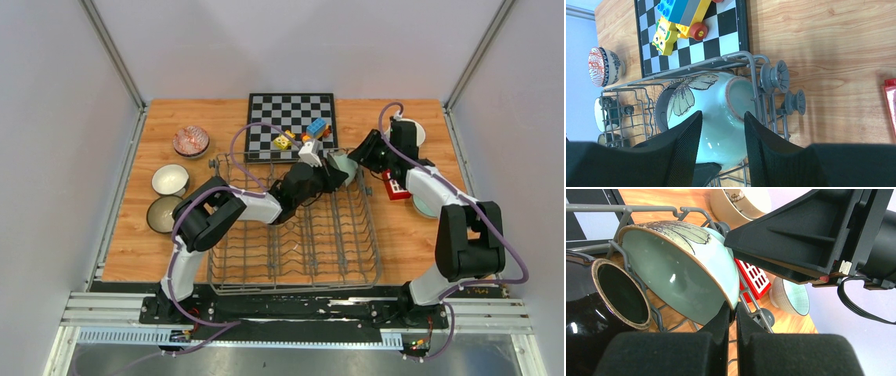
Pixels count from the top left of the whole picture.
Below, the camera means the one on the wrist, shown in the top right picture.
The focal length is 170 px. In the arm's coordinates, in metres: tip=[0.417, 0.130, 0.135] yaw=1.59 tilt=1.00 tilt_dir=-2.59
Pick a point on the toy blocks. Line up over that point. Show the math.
Toy blocks: pixel (678, 16)
Spot straight below the gripper: (732, 112)
Gap right in the picture ≈ -0.111 m
Gap up in the picture ≈ 0.123 m
Picture right, in the arm's axes = (cos(yaw), sin(yaw)) = (cos(1.59), sin(1.59)) = (-0.019, 1.000)
Picture up, in the arm's axes = (-sin(yaw), cos(yaw)) = (-1.000, -0.019)
Move = gap right * picture right + gap up * picture up = -0.111 * (-0.019, 1.000) + 0.123 * (-1.000, -0.019) = (-0.121, -0.113) m
Goal = tip + move = (0.417, 0.130) + (-0.121, -0.113) = (0.296, 0.017) m
Distance to move = sqrt((-0.121)^2 + (-0.113)^2) = 0.166 m
Lined up to begin with (within 0.02 m)? 0.166 >= 0.02, so no
